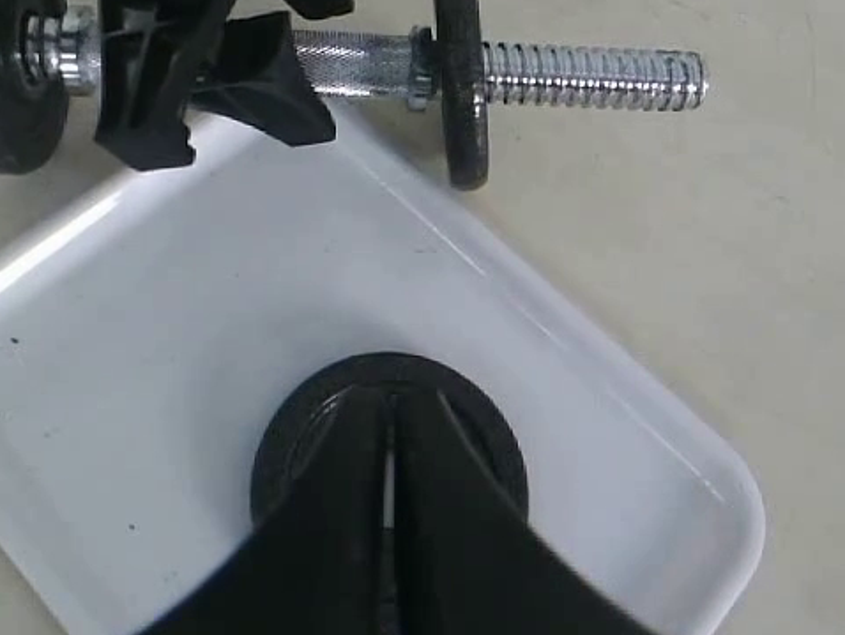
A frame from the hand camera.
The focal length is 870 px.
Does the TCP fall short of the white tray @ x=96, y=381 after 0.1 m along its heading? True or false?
True.
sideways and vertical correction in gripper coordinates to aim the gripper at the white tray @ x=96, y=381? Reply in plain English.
It's 0.104 m left and 0.087 m down.
